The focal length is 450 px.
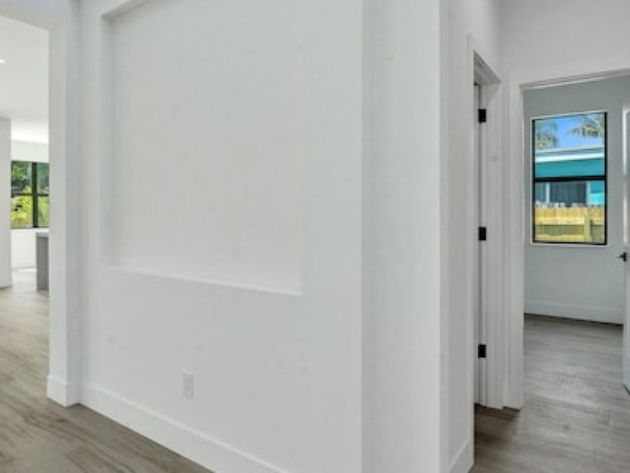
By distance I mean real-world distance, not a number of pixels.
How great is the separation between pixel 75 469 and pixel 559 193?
17.7 ft

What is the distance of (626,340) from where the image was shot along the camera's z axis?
3256 millimetres

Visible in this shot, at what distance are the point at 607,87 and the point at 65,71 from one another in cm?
530

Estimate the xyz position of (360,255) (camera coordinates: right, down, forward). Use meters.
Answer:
(0.17, 0.06, 1.67)

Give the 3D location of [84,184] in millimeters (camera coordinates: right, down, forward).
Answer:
(-1485, -344, 2844)

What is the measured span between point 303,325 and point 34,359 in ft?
10.1

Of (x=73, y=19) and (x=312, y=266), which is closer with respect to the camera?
(x=312, y=266)

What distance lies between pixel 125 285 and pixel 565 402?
2.87 m

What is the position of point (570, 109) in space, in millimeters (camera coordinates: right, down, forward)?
(2918, -1461, 5068)

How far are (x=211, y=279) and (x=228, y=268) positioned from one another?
5.2 inches

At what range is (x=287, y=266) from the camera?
1.99 m

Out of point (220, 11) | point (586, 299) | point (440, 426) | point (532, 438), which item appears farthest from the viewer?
point (586, 299)

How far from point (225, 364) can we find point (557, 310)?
4.49 meters

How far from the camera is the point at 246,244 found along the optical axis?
213 centimetres

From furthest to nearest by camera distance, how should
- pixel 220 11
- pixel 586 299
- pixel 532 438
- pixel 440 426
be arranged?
1. pixel 586 299
2. pixel 532 438
3. pixel 220 11
4. pixel 440 426

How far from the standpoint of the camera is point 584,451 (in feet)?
7.95

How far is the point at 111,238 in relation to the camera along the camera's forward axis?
9.16 feet

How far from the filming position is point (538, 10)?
2.79 metres

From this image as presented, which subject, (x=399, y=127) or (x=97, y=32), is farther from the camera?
(x=97, y=32)

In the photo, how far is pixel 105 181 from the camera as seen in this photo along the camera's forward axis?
2.74 metres

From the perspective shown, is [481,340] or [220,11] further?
[481,340]

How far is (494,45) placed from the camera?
2732mm

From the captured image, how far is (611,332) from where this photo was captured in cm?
463
